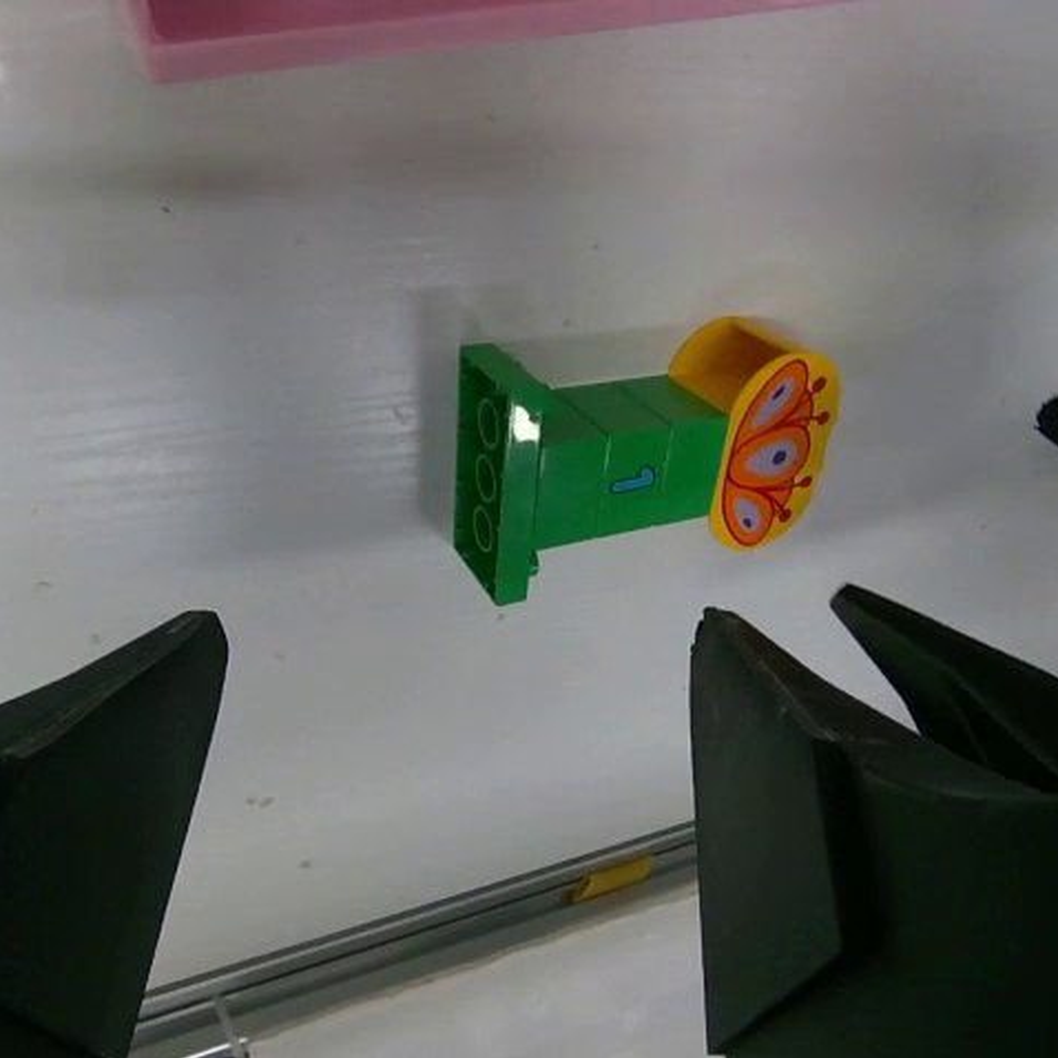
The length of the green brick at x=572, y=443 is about 3.5 cm.
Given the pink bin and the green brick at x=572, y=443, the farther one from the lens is the green brick.
